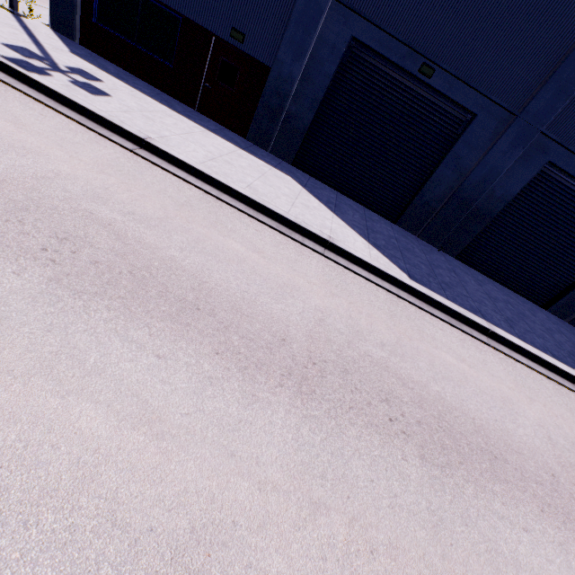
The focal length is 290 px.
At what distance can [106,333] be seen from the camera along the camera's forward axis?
10.1 feet

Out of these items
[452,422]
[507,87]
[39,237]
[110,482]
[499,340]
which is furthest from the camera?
[507,87]

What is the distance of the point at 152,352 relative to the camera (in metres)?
3.15

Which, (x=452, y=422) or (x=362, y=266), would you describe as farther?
(x=362, y=266)

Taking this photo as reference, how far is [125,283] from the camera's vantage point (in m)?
3.69

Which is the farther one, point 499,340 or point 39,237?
point 499,340

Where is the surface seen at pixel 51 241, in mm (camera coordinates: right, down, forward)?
(-3006, -590, 3664)

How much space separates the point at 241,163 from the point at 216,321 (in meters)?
6.46

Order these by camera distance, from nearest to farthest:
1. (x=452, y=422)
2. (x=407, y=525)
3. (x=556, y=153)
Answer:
(x=407, y=525) → (x=452, y=422) → (x=556, y=153)

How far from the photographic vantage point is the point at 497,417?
523 cm

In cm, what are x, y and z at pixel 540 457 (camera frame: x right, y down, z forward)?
(432, 291, 491)

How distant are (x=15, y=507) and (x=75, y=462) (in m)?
0.37

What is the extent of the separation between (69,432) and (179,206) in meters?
4.43

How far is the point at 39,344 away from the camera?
2.70 meters

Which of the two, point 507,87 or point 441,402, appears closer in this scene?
point 441,402

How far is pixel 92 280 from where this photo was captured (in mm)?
3500

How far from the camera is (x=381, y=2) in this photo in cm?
877

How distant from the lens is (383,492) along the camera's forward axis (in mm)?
3145

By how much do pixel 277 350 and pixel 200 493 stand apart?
1902 mm

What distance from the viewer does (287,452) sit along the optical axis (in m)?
3.00

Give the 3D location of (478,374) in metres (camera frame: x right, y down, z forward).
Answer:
(4.07, 1.85, 6.13)

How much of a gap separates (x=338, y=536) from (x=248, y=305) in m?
2.90

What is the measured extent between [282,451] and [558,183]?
13.8 meters
